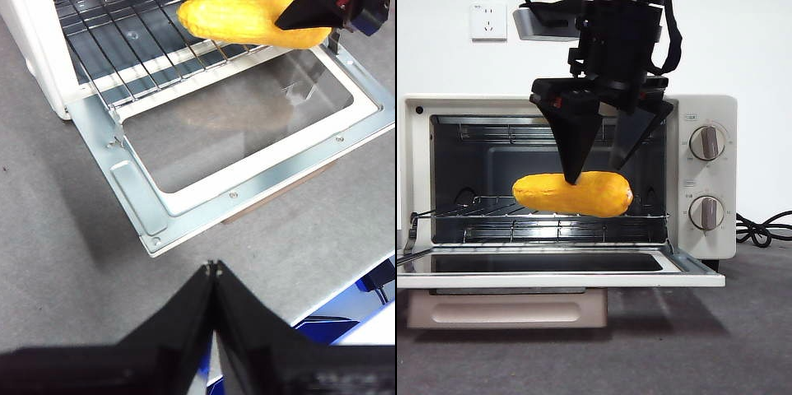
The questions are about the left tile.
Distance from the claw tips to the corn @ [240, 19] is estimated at 0.266m.
